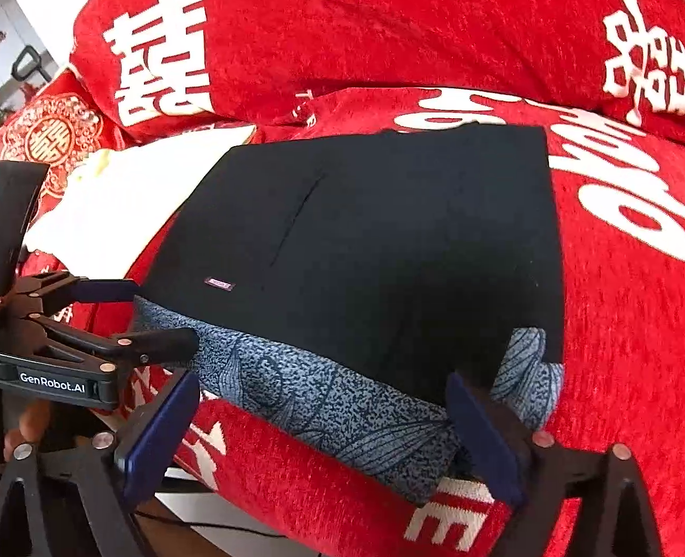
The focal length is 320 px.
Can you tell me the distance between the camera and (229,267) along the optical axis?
189 millimetres

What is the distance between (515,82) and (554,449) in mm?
462

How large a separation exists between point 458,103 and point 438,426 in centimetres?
42.5

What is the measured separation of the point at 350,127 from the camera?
0.403 m

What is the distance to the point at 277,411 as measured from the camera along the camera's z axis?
0.141 metres

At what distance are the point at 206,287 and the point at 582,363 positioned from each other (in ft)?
0.759

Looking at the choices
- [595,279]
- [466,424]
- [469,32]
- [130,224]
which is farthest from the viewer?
[130,224]

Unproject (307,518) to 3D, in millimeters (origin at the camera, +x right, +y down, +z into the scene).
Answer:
(-20, 155, 166)

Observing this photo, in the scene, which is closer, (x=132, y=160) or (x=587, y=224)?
(x=587, y=224)

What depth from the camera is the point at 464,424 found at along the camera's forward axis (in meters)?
0.090

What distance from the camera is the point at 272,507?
178 mm

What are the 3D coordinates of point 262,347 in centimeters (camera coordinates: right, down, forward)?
(-3.9, 3.4, 15.1)

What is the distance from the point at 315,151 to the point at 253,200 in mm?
57

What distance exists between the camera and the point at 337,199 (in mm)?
184

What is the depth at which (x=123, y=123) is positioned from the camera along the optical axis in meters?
0.628

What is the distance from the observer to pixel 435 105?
15.35 inches

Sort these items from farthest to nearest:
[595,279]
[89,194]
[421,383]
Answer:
[89,194], [595,279], [421,383]

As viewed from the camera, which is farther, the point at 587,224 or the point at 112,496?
the point at 587,224

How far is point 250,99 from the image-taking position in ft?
1.700

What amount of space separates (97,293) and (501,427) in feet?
0.863

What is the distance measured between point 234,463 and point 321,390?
124mm

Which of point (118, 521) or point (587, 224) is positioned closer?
point (118, 521)

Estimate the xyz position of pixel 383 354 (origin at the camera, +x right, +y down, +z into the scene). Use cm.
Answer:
(1.7, 3.1, 13.0)
